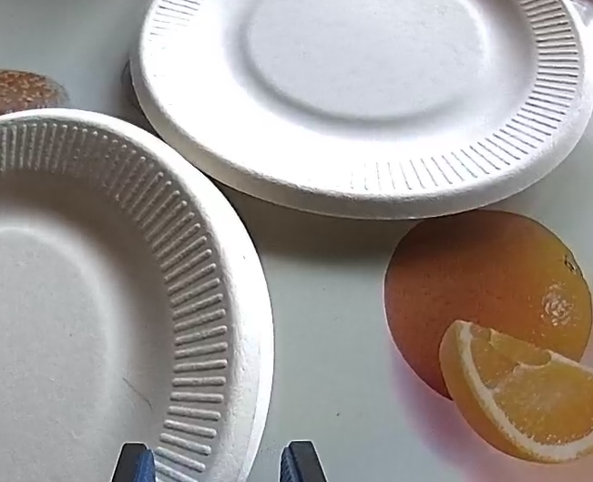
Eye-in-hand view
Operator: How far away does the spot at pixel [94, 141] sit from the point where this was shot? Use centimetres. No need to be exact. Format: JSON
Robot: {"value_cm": 16}
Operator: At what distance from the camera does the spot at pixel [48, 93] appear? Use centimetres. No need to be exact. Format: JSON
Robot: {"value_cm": 21}
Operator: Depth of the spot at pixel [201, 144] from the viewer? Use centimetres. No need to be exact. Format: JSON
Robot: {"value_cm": 18}
